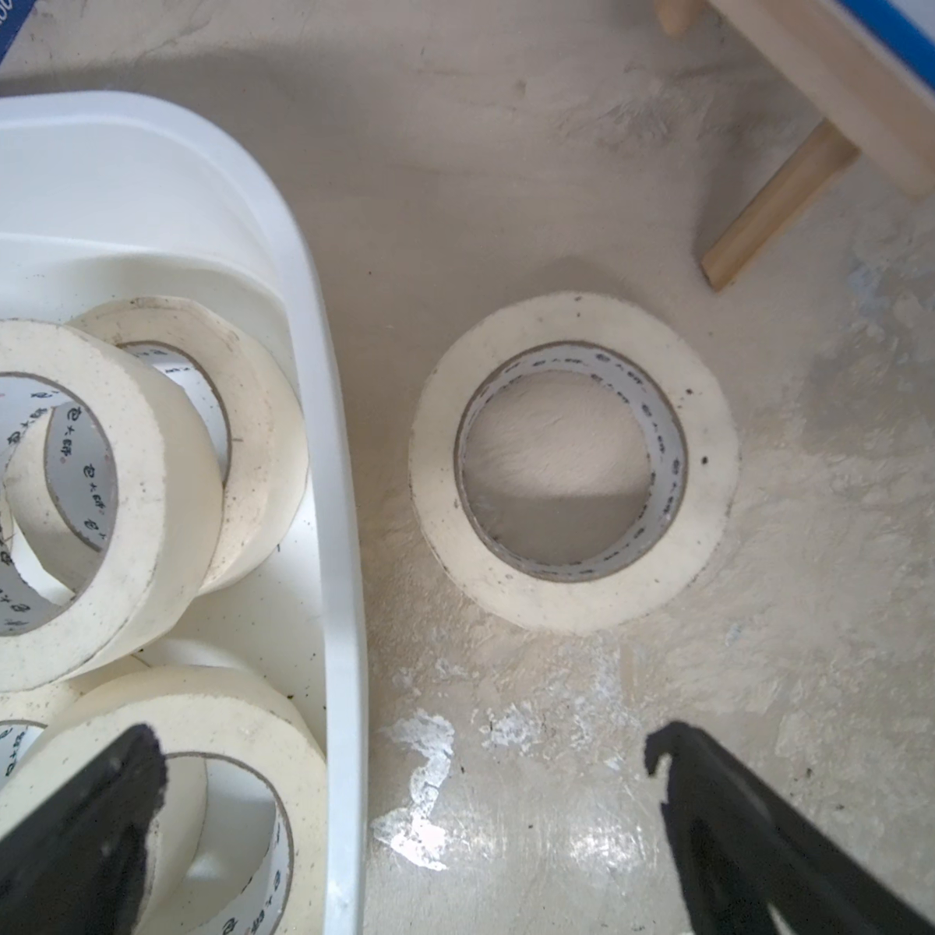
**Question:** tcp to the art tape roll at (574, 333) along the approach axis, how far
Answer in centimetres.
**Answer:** 12.9

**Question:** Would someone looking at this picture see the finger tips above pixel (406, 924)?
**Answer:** yes

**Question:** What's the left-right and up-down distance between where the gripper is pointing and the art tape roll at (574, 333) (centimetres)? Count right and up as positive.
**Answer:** [+5.7, +4.2]

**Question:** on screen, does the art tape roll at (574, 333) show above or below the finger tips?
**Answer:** above

